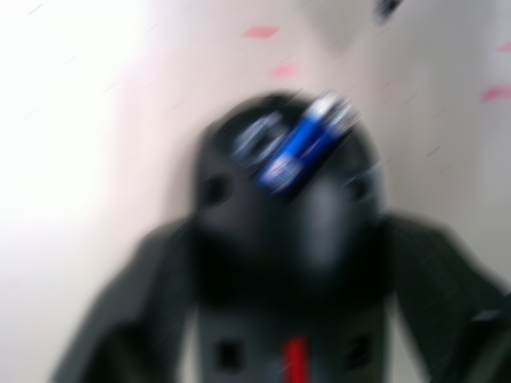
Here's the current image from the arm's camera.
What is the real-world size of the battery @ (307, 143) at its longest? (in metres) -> 0.031
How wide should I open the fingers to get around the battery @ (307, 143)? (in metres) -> 0.012
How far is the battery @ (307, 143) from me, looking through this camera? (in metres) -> 0.084
